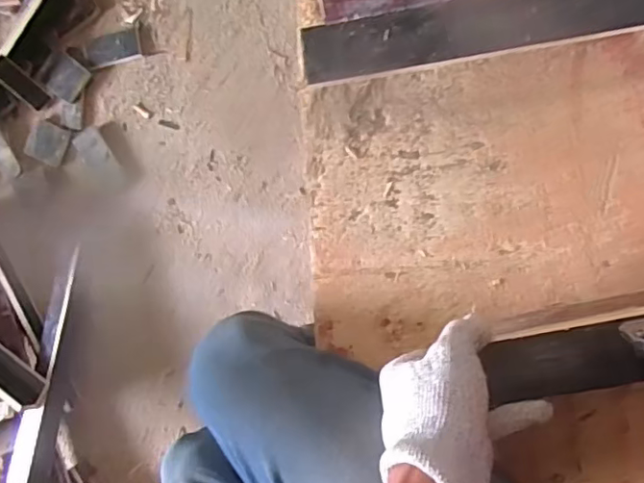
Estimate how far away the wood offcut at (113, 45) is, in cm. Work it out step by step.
Endpoints: (85, 56), (140, 41)
Real size ~ 12.3 cm
Apparent size = sqrt((140 - 85)**2 + (56 - 41)**2) = 57 px
Focal length ~ 560 px
Depth = focal length * real size / apparent size = 560 * 12.3 / 57 = 120.8 cm
